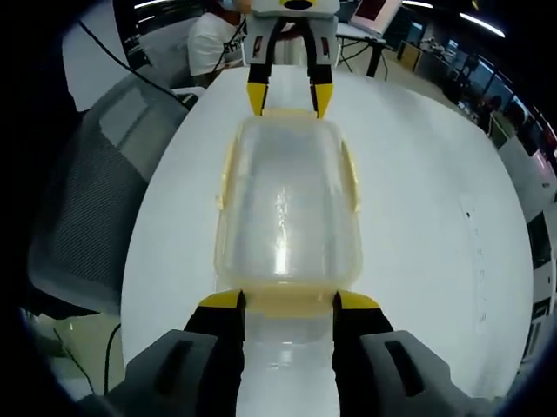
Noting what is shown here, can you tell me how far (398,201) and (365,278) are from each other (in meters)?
0.125

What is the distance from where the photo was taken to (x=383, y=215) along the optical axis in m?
0.224

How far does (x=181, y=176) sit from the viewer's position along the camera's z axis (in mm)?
252

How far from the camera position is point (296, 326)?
0.553 feet

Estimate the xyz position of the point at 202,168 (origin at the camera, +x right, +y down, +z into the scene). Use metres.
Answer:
(-0.126, -0.065, 0.257)

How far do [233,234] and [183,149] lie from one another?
21.8 centimetres

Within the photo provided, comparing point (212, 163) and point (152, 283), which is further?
point (212, 163)

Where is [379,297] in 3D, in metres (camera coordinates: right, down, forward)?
(0.111, 0.101, 0.179)

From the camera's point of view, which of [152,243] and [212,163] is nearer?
[152,243]

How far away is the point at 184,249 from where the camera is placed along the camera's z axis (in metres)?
0.204

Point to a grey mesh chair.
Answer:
(104, 191)

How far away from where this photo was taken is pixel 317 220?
173 millimetres

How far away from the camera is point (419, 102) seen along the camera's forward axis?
0.400 m

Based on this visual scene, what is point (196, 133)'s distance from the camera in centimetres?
29.6

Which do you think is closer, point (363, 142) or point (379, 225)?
point (379, 225)

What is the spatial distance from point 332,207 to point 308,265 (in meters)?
0.063

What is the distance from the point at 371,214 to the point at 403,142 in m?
0.199

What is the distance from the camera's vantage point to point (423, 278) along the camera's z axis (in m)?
0.184
